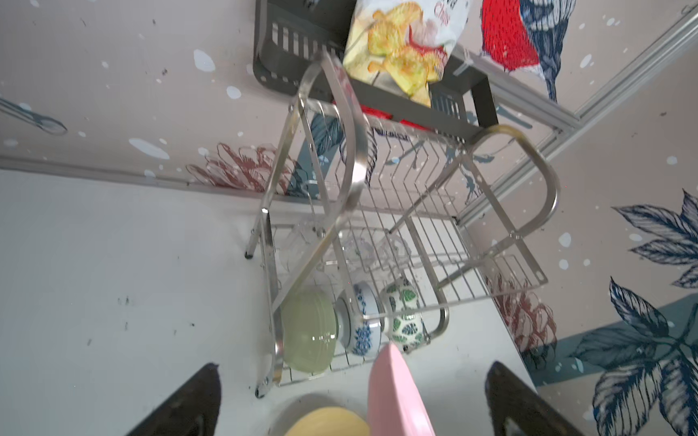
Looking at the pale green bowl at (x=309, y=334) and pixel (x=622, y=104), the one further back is pixel (x=622, y=104).
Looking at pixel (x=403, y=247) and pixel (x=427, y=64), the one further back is pixel (x=403, y=247).
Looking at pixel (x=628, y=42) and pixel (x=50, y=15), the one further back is pixel (x=628, y=42).
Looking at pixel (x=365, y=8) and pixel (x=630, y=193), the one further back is pixel (x=630, y=193).
